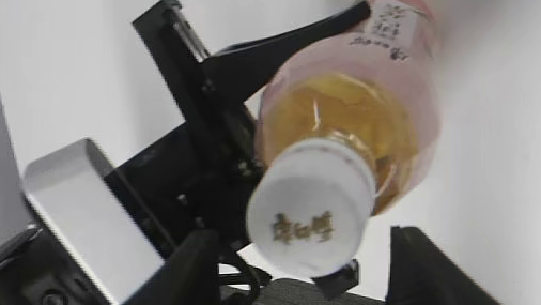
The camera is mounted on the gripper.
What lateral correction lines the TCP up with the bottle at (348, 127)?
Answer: 0.5 in to the right.
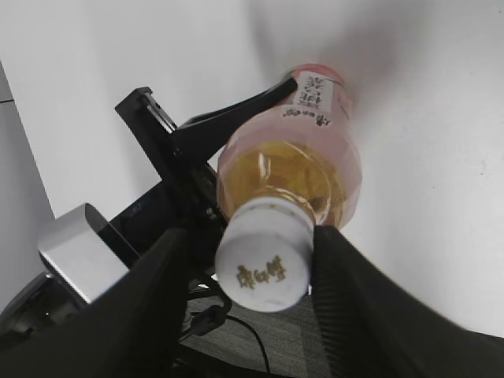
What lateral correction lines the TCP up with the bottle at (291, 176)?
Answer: 0.6 in to the right.
